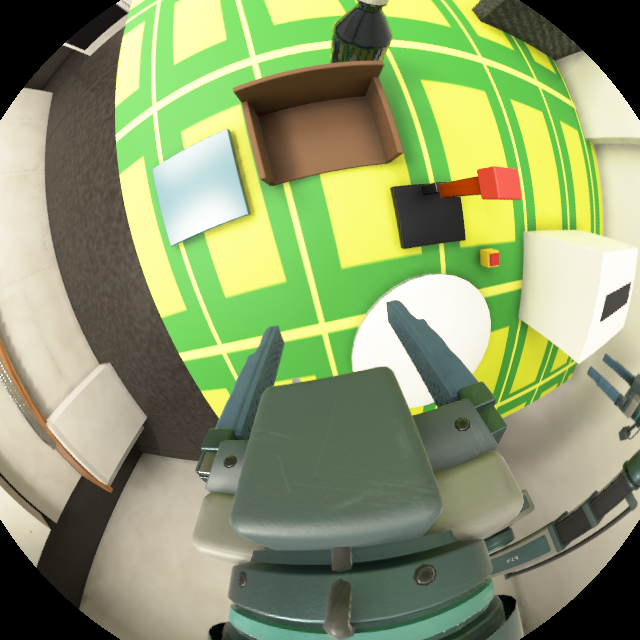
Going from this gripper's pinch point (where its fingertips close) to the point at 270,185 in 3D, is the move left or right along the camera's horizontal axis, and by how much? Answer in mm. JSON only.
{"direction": "left", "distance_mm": 75}

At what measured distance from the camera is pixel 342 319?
351 mm

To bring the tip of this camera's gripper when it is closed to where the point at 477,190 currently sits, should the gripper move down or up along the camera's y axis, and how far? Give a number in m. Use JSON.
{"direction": "up", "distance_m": 0.122}

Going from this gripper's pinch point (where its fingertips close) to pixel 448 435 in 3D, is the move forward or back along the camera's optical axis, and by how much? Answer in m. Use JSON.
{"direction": "back", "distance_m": 0.121}

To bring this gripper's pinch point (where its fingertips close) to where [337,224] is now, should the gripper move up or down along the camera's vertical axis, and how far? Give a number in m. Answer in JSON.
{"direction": "up", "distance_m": 0.133}

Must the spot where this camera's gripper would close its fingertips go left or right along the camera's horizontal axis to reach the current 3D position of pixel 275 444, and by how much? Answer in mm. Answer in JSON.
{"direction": "left", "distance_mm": 18}

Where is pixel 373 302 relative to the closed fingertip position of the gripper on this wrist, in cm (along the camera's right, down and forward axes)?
(7.1, -2.9, 17.1)

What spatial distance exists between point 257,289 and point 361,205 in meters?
0.193

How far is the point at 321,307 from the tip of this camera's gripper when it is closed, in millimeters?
176

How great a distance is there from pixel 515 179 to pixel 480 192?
0.128 feet

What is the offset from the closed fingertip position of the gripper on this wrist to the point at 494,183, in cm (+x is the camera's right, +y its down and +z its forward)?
(12.7, -11.0, -5.0)

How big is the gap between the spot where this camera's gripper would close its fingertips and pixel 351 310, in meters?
0.181

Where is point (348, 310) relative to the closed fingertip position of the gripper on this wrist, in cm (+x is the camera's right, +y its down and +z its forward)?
(3.3, -1.7, 17.7)

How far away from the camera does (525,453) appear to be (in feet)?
2.244

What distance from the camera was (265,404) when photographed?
0.150 ft

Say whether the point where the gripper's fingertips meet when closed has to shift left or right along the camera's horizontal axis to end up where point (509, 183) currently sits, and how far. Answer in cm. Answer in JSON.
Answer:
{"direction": "right", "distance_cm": 14.3}

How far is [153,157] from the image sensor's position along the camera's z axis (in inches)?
9.06

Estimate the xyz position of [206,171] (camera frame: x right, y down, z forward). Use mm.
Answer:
(-159, -208, 243)

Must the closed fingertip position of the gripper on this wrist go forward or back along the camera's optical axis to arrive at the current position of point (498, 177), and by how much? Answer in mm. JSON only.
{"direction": "back", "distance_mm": 55}

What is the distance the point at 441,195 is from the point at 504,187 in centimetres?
11.0
